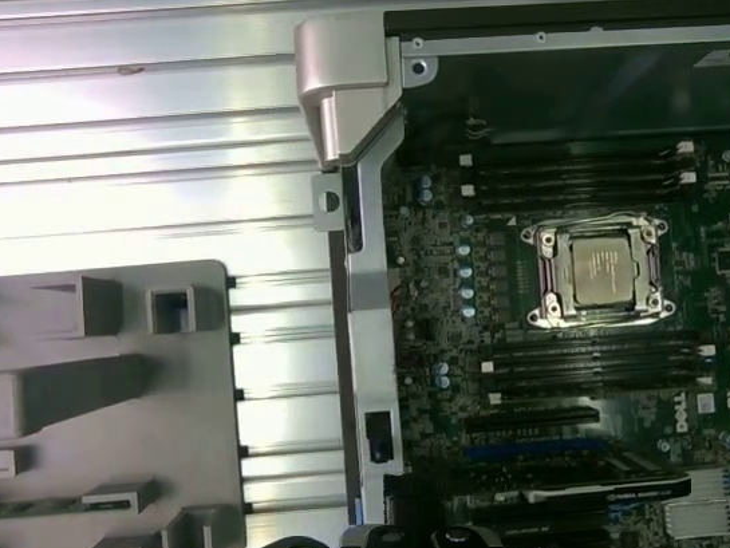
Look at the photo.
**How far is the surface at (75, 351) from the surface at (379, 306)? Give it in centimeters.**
26.2 centimeters

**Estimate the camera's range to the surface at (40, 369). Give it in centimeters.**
25.2 centimeters

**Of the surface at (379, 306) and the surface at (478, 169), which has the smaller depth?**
The surface at (379, 306)

